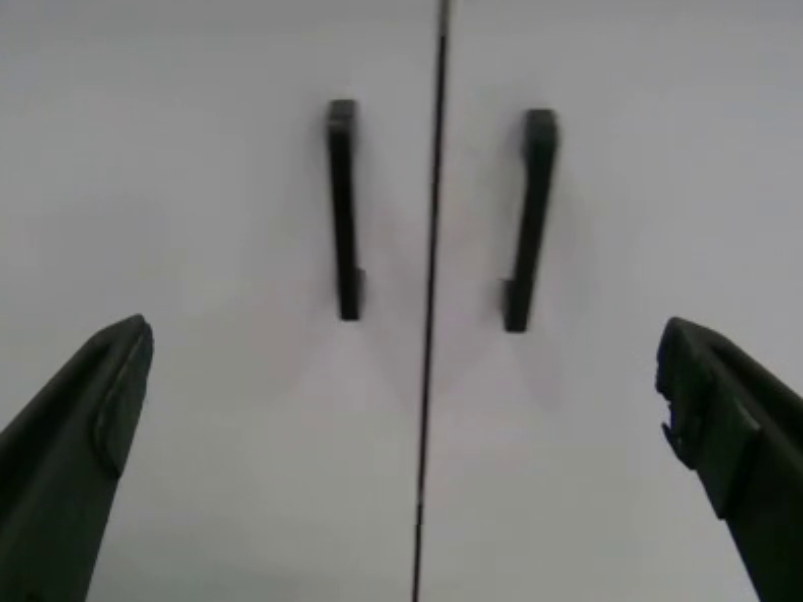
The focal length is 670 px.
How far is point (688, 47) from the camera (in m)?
0.27
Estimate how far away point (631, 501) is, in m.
0.47
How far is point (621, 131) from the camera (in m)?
0.30
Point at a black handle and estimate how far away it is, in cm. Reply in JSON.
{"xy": [539, 118], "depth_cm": 28.0}
